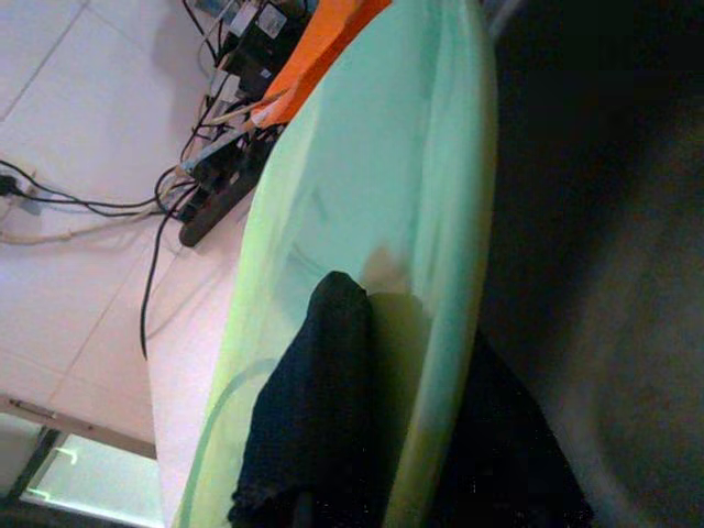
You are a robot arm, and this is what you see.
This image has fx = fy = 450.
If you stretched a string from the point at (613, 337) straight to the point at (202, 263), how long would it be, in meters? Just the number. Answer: 0.50
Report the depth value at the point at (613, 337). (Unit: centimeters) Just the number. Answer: 28
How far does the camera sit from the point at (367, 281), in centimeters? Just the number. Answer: 10
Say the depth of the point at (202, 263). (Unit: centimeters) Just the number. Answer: 61
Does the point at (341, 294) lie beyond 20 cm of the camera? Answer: nope
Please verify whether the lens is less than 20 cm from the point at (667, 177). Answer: nope
